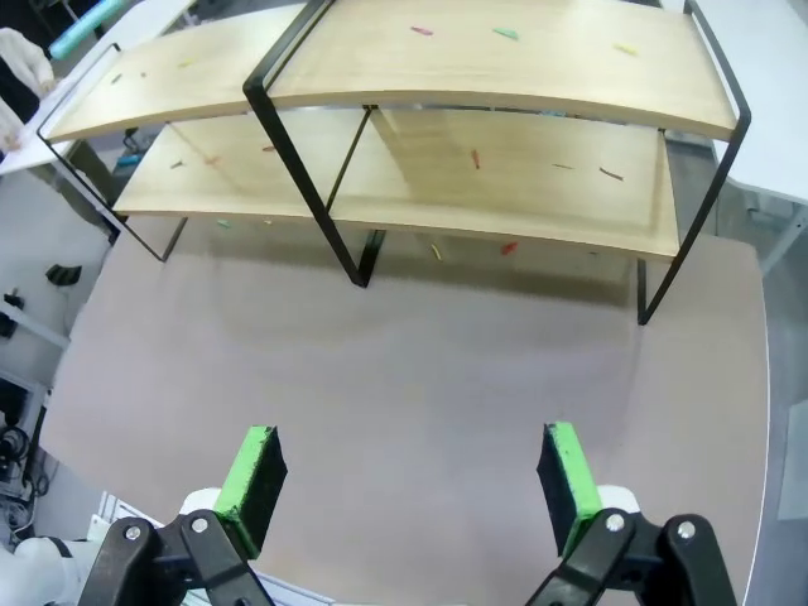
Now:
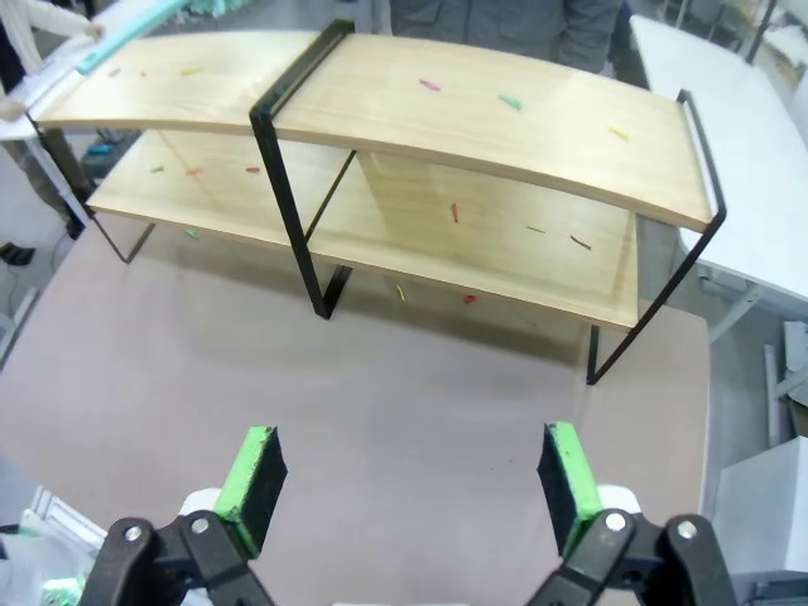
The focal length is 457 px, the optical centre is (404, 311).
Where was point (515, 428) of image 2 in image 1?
[567, 377]
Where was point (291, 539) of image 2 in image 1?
[346, 513]
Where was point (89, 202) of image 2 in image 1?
[115, 207]
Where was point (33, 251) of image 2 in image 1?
[80, 269]
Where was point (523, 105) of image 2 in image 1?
[519, 35]
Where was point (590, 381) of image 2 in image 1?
[641, 322]
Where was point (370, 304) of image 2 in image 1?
[406, 267]
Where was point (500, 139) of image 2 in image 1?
[499, 70]
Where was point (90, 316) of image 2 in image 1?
[133, 318]
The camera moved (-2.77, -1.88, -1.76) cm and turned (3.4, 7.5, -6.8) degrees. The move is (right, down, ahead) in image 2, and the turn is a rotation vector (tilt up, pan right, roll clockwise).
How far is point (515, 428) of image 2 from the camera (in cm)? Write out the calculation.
In image 1: (567, 377)
Lens distortion: too large to triangulate
Depth by eye ≈ 58.0 cm
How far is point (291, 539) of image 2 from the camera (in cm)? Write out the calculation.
In image 1: (346, 513)
Lens distortion: too large to triangulate
Depth by eye ≈ 51.2 cm
